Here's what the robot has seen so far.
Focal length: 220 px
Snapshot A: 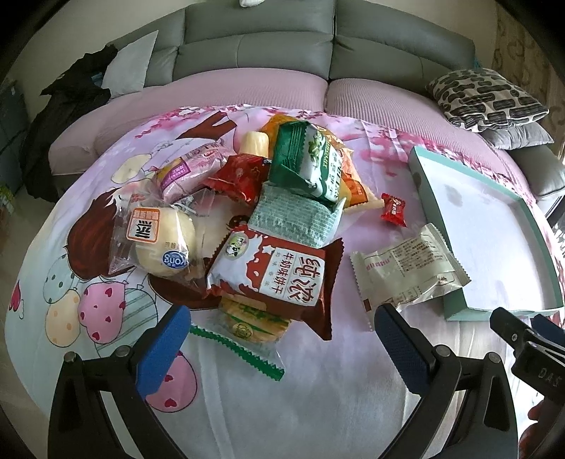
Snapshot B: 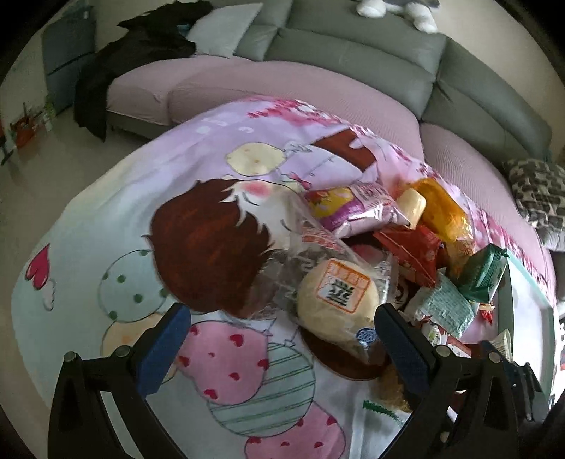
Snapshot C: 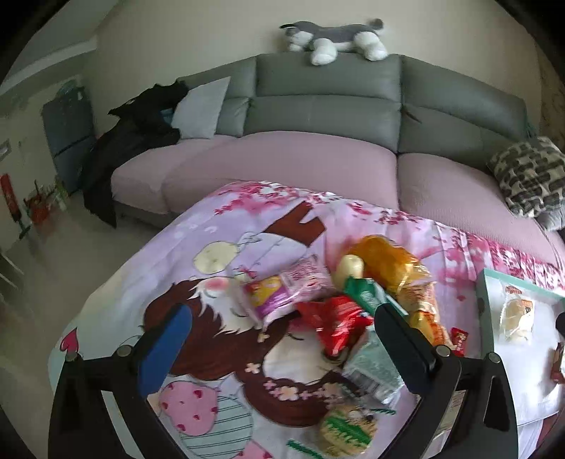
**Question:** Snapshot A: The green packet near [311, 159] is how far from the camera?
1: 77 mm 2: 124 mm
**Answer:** 2

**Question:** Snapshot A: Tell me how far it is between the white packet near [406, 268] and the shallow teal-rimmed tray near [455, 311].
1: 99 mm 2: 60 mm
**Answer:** 2

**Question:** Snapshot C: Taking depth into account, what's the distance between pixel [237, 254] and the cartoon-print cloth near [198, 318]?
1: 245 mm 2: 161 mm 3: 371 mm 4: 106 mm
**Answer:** 4

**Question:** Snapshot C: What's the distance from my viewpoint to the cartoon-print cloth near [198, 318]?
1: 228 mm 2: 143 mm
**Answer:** 1

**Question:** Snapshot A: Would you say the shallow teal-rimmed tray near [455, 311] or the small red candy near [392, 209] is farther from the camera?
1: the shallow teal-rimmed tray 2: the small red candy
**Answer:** 2

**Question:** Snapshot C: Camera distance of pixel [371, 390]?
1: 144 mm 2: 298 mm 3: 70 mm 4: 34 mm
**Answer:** 1

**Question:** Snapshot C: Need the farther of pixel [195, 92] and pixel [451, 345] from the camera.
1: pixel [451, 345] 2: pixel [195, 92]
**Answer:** 2

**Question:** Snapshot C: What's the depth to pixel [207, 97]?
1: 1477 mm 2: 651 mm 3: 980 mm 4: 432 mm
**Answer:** 3

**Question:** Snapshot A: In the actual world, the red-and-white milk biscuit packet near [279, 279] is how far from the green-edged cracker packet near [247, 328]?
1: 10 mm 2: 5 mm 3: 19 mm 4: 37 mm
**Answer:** 4

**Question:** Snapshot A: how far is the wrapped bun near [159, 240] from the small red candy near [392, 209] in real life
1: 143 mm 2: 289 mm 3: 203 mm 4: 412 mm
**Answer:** 3

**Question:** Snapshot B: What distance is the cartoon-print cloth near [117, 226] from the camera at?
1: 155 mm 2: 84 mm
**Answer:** 1

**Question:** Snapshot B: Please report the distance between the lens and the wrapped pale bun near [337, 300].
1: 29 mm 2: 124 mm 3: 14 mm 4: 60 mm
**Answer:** 2

